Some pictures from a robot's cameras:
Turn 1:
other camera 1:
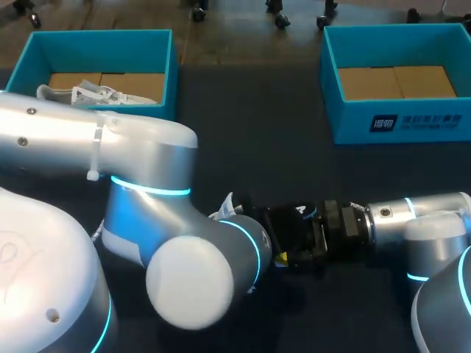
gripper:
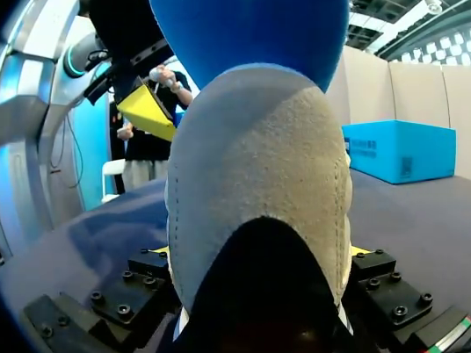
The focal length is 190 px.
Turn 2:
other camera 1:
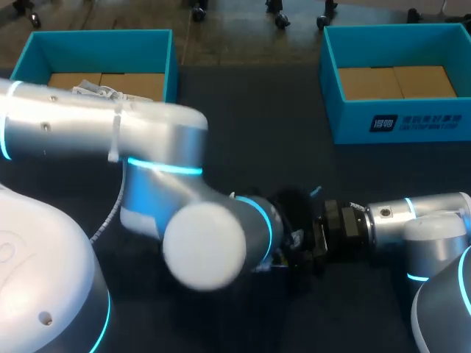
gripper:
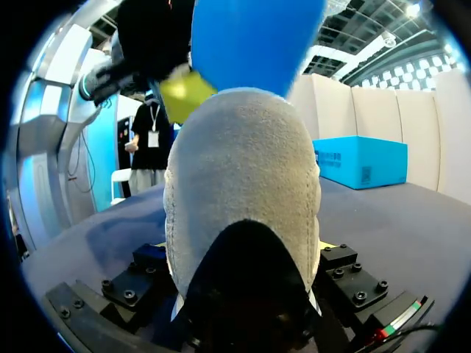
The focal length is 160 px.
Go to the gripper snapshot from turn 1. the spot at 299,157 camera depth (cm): 6
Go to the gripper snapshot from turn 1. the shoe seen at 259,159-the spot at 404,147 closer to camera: shoe seen at 259,159
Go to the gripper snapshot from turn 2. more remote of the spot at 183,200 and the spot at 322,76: spot at 322,76
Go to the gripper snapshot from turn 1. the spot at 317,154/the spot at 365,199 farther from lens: spot at 365,199
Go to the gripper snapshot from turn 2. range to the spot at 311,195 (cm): 6
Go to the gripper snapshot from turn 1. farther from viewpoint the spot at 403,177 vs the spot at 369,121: spot at 369,121
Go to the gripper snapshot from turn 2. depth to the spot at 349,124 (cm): 173
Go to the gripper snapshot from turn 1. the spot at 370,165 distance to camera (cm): 38
